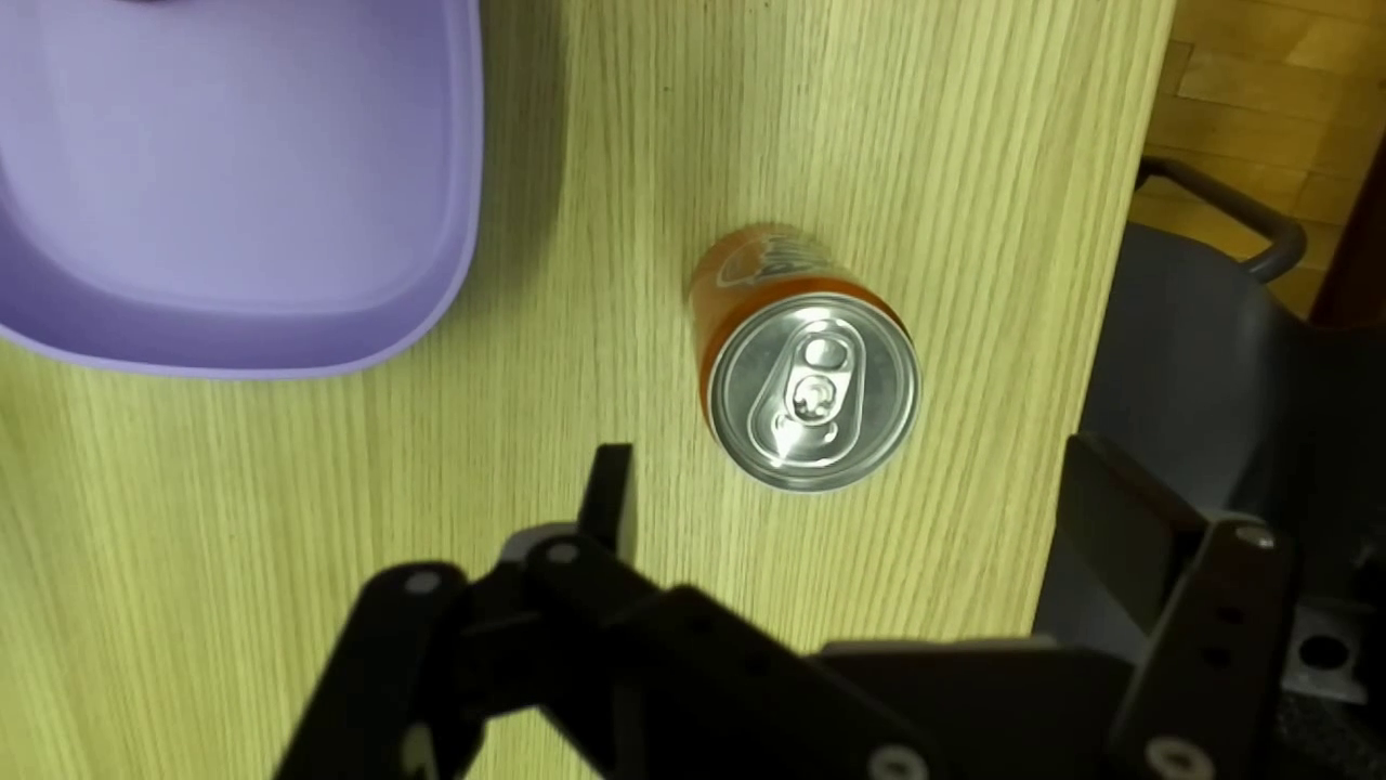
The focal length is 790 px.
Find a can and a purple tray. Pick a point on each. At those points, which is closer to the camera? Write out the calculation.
Can: at (806, 348), depth ≈ 19.2 cm
Purple tray: at (243, 133), depth ≈ 26.5 cm
Comparison: 19.2 < 26.5
Closer: can
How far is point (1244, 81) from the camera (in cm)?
98.2
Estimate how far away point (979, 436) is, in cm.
31.6
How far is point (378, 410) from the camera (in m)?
0.301
